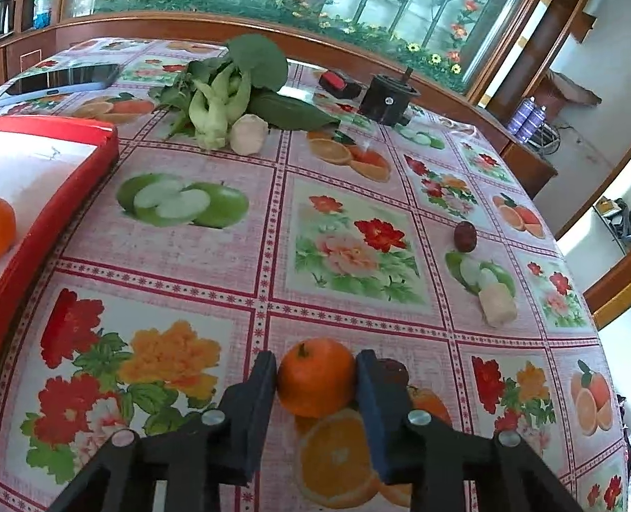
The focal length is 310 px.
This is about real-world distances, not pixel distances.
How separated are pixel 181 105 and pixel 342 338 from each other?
8.63 inches

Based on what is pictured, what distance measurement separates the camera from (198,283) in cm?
14.5

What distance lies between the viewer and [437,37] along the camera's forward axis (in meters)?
0.968

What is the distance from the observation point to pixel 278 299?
6.09 inches

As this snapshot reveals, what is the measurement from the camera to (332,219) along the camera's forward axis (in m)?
0.209

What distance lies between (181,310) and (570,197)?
1628 mm

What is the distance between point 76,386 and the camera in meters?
0.091

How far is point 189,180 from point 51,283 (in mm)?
111

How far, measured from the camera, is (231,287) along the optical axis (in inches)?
5.90

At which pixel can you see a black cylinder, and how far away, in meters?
[388, 99], 0.355 meters

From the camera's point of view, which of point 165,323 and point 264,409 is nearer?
point 264,409

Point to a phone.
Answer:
(60, 80)

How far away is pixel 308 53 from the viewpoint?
0.941 m

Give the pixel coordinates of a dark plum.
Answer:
[391, 370]

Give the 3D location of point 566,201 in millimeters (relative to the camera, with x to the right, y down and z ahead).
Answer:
(1208, -290, 1094)

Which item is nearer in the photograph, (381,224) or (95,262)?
(95,262)

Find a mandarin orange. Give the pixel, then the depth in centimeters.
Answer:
(316,377), 10.5 centimeters

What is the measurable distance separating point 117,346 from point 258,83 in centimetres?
27.7

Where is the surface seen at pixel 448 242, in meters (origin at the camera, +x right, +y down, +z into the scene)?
(0.116, -0.013, 0.249)

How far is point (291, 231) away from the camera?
0.189m

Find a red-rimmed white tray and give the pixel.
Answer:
(20, 255)
